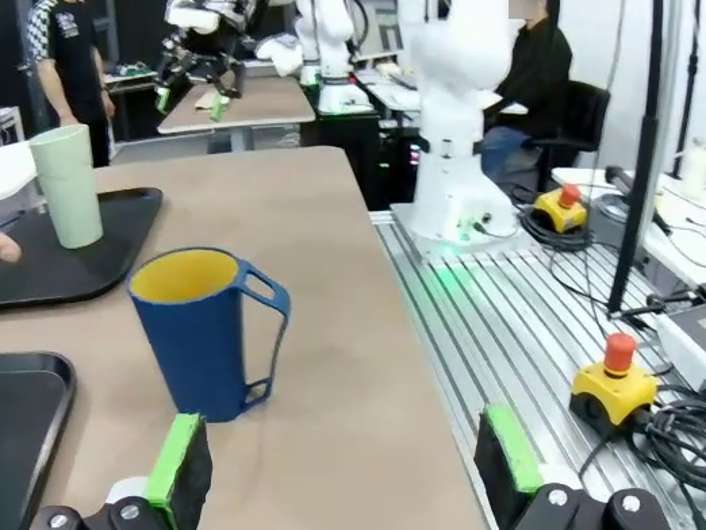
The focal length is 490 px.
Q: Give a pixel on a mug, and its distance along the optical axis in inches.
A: (203,338), 11.9 in
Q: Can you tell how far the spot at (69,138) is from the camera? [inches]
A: 21.3 in
